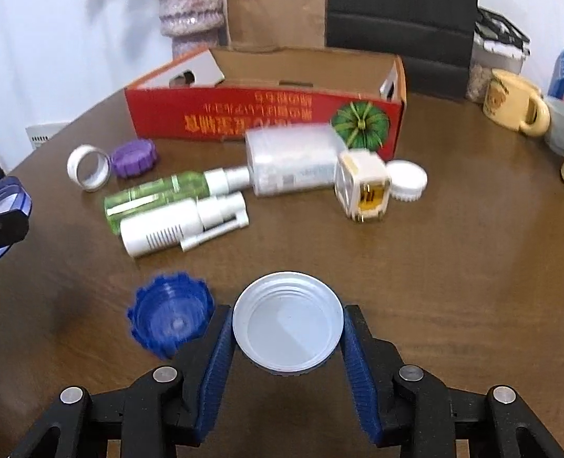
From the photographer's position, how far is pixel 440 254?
222mm

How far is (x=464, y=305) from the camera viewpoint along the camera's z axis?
18.7 cm

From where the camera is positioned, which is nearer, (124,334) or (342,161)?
(124,334)

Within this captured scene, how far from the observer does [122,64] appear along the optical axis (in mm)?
709

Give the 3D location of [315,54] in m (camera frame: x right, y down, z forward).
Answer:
(0.052, -0.274, 0.453)

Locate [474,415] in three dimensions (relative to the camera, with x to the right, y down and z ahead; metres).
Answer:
(0.047, 0.046, 0.059)

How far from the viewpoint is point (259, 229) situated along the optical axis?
0.248 meters

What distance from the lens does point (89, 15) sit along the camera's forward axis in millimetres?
617

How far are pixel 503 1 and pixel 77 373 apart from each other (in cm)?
80.9

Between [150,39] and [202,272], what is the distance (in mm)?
708

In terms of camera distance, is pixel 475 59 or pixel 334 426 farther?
pixel 475 59

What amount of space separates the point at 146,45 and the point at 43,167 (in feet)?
1.571

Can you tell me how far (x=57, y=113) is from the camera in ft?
2.859

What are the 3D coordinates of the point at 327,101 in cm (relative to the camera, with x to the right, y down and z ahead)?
(4.3, -12.0, 28.5)

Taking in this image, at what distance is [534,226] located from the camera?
0.240 meters

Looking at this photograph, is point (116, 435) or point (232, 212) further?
point (232, 212)

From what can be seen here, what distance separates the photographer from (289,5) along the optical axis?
484mm

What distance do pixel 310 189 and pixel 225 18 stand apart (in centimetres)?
49.7

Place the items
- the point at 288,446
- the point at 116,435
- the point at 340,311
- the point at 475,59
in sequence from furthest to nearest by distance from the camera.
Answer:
the point at 475,59, the point at 288,446, the point at 340,311, the point at 116,435

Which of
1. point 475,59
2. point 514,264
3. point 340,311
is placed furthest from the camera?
point 475,59

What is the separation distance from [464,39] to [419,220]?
0.388m

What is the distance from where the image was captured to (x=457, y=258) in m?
0.218

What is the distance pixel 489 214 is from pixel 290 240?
18.6 centimetres
